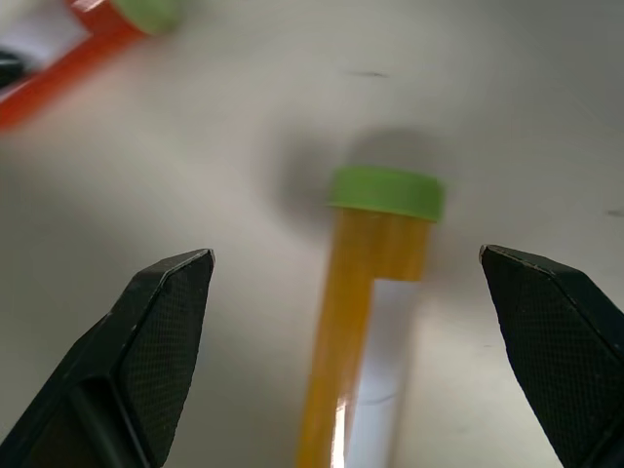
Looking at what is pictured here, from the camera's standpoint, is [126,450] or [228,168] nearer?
[126,450]

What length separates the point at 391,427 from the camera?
118 millimetres

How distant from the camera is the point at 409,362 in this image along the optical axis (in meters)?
0.122

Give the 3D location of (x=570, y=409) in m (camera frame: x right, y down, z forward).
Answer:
(0.045, 0.030, 0.066)

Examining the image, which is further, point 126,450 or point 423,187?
point 423,187

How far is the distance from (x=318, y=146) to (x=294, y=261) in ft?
0.135

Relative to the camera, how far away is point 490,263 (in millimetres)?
96

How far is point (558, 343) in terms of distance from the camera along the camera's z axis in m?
0.069

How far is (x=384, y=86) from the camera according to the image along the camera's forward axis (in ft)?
0.433

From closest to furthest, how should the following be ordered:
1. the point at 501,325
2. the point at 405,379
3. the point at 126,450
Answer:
1. the point at 126,450
2. the point at 501,325
3. the point at 405,379

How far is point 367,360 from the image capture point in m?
0.112

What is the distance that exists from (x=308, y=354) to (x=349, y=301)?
0.028 m

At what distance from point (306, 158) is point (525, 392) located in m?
0.094

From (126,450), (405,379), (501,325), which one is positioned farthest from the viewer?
(405,379)

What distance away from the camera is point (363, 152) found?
0.132 metres

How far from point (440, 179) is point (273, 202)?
5.7 cm

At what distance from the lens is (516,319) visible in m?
0.083

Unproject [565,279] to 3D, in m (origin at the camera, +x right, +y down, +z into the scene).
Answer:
(0.048, 0.009, 0.070)

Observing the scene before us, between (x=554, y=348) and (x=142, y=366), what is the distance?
7.2 centimetres

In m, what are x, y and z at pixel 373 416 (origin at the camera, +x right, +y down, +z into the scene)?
(0.020, 0.054, 0.113)

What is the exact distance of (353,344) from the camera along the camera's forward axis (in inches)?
4.39

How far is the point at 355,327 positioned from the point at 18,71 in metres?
0.161
